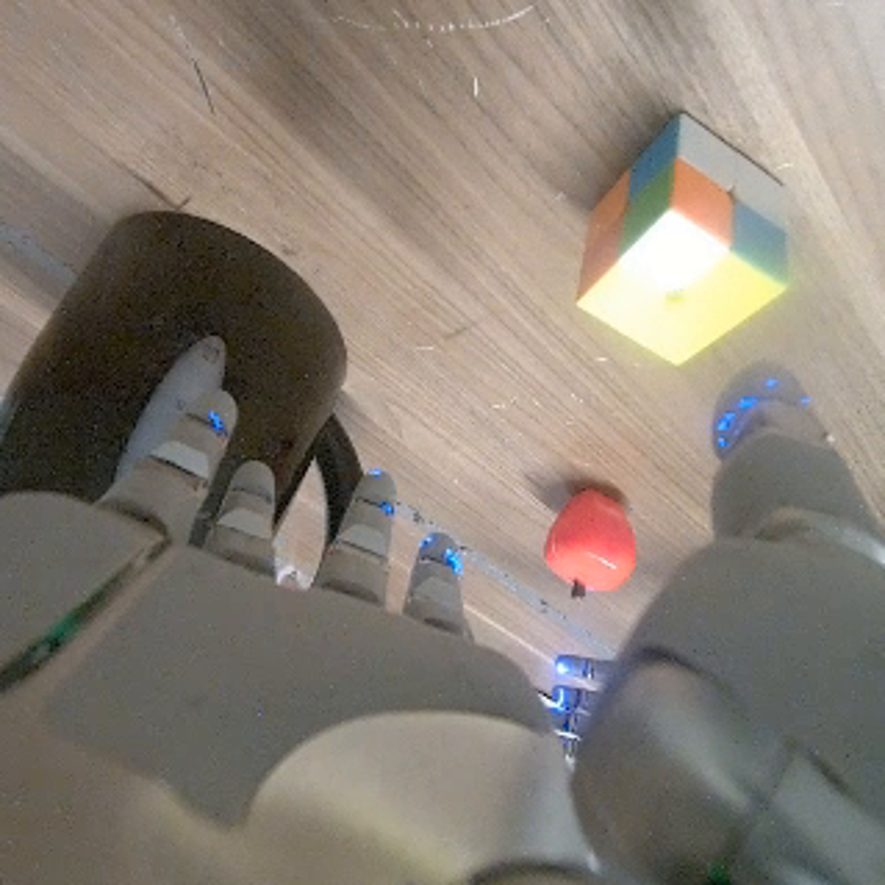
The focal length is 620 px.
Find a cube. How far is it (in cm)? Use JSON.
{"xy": [686, 237], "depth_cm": 19.3}
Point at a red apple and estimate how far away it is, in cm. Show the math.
Location: (589, 531)
Edge pixels: (547, 542), (633, 542)
Span in the image = 633 - 547 = 86 px
Physical span ≈ 5.3 cm
Depth = focal length · physical span / span in the image = 620 · 5.3 / 86 = 38.2 cm
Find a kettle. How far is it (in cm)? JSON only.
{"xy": [153, 364], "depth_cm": 28.0}
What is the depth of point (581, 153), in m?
0.23
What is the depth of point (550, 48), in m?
0.21
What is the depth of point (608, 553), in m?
0.39
